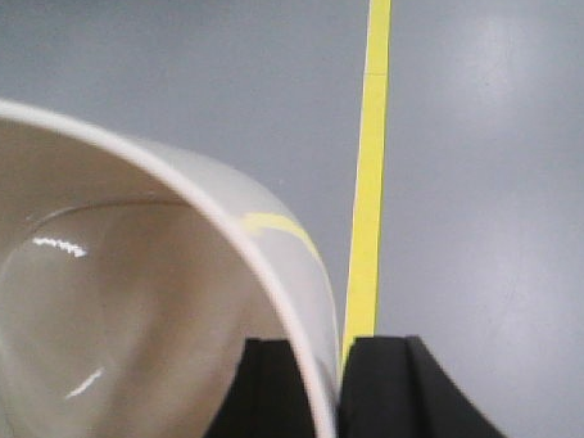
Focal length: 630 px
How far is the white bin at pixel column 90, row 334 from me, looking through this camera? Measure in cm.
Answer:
20.2
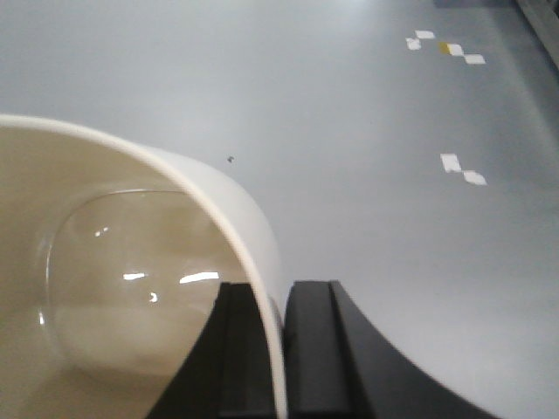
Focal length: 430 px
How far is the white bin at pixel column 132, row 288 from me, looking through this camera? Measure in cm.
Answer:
17.5
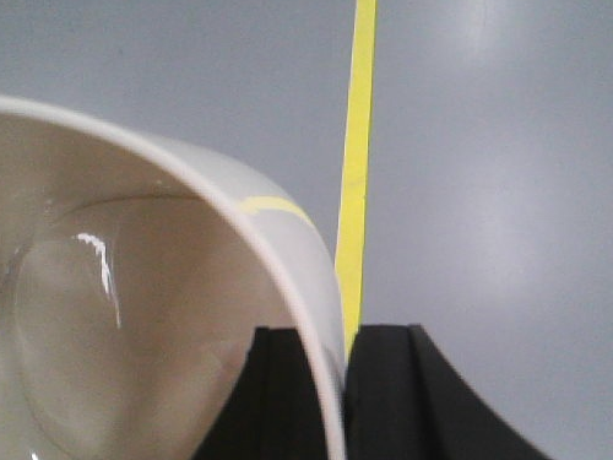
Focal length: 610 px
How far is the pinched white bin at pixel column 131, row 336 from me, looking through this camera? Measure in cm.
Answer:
20.0
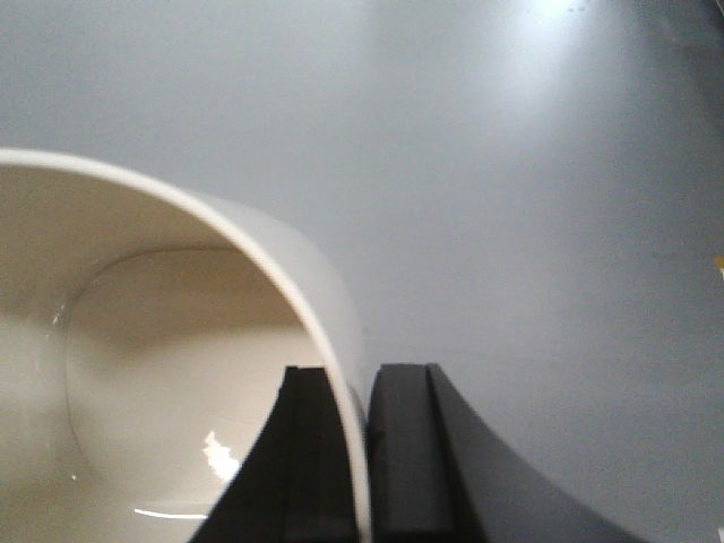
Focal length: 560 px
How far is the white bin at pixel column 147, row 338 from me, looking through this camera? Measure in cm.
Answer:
16.7
